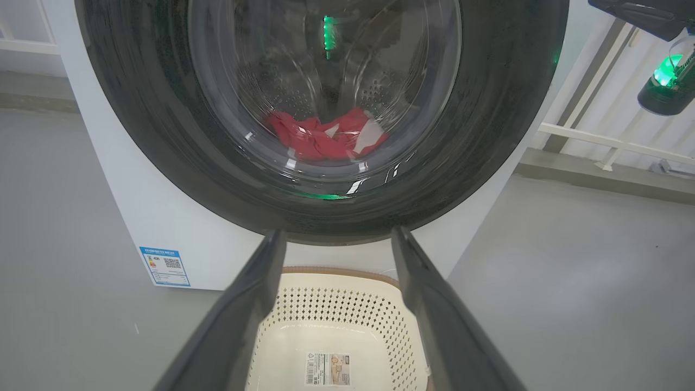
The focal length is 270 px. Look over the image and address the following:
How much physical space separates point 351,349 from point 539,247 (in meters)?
0.790

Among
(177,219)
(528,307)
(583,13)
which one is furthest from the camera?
(528,307)

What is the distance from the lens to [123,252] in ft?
2.042

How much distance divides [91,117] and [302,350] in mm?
502

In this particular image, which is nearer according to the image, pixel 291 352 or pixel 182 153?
pixel 182 153

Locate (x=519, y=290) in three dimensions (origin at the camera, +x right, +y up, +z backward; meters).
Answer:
(0.489, -0.231, -0.742)

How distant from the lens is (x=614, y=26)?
1.093 meters

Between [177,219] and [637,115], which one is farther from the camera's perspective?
[637,115]

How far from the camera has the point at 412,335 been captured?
446mm

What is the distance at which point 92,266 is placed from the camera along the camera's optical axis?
57.8 centimetres

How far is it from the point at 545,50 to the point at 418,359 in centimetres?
44.1

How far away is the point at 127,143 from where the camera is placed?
0.346 meters

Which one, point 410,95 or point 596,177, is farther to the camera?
point 596,177

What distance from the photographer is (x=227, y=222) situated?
442 millimetres

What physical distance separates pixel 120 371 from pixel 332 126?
0.558 metres

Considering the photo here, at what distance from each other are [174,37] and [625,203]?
1.955m

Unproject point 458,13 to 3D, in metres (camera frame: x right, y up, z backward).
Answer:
(0.120, 0.213, -0.277)

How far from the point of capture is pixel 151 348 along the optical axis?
471 millimetres

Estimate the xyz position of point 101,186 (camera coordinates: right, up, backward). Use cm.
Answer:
(-73.8, 7.0, -76.1)

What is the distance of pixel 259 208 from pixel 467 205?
0.334 m

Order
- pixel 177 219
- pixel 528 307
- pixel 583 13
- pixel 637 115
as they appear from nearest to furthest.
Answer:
pixel 583 13 → pixel 177 219 → pixel 528 307 → pixel 637 115

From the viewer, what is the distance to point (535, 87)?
287 millimetres

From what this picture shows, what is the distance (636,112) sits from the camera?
1.233m
